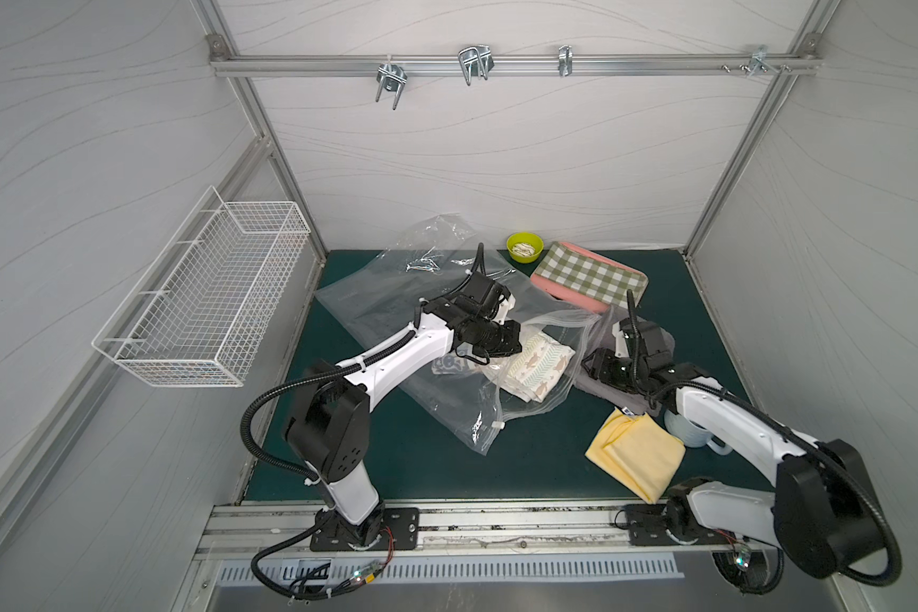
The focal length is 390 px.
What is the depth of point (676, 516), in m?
0.672
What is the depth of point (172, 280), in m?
0.645
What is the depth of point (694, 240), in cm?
122.9
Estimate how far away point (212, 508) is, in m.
0.777
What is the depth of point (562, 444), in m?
0.861
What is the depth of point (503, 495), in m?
0.798
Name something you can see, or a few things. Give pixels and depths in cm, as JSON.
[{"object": "yellow folded towel", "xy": [640, 451], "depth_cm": 84.0}, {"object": "small metal bracket", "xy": [565, 63], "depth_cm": 79.5}, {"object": "metal u-bolt clamp", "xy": [390, 76], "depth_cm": 80.2}, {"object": "white wire basket", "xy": [202, 315], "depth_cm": 69.7}, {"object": "metal u-bolt hook", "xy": [474, 61], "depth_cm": 78.8}, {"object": "aluminium crossbar rail", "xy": [223, 65], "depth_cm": 78.4}]
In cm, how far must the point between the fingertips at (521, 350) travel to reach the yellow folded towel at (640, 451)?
33.6
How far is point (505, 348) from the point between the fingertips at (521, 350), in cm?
10.6
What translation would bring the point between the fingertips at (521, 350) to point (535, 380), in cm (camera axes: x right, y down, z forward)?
4.0, 8.0, 6.4
